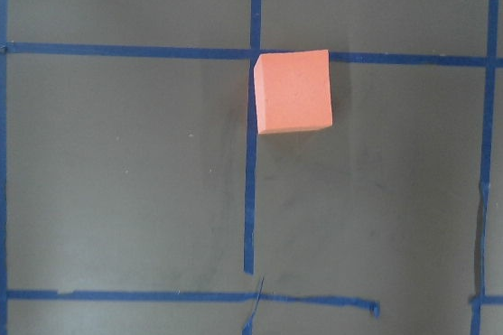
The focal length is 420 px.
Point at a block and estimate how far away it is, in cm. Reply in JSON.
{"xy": [290, 80], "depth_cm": 35.0}
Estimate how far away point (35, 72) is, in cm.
40.0
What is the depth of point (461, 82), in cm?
41.5
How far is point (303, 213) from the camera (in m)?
0.42
